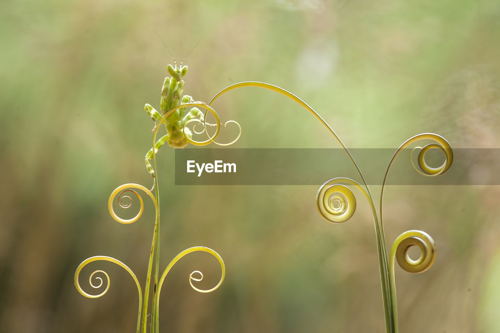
Prompt: Can I get the width of the curled tendril at (x=409, y=262)? (in meters)
Response: 0.010

Prompt: How wide do my fingers need to spread to hold the green praying mantis at (x=177, y=115)? (in meters)
Response: 0.018

Prompt: What's the span of the curled tendril at (x=409, y=262) along its longest direction? (in meters)
Response: 0.025

Prompt: From where this photo was taken, how far away is the curled tendril at (x=409, y=262)? (in meters)
Response: 0.111

